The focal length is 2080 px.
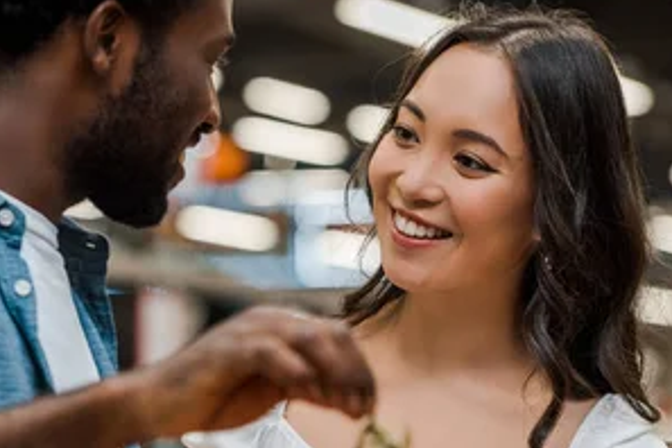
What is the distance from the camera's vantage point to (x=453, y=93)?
2.50m

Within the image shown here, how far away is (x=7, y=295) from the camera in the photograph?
175 centimetres

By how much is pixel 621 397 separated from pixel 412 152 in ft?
1.33

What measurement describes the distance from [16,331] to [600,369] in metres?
1.02

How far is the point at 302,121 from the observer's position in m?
23.2

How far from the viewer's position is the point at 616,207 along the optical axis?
2568 mm

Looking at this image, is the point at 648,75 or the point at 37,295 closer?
the point at 37,295

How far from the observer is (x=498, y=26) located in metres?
2.61

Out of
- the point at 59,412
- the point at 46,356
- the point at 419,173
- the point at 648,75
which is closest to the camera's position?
the point at 59,412

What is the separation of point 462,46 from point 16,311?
0.97 metres

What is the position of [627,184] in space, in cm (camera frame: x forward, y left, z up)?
(258, -36, 5)

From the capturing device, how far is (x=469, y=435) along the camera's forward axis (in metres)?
2.53

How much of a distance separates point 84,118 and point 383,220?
77 cm

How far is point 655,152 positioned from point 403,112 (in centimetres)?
2472

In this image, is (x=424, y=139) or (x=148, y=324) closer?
(x=424, y=139)

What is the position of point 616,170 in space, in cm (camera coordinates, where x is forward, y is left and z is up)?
(256, -34, 6)

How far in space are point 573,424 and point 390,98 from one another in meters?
0.55

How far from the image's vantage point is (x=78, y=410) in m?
1.44

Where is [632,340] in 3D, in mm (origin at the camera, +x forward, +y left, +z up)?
(2658, -376, -148)

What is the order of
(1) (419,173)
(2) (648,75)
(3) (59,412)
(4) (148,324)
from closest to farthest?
(3) (59,412) → (1) (419,173) → (4) (148,324) → (2) (648,75)

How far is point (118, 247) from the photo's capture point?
461 inches

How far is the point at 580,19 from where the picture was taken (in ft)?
9.04
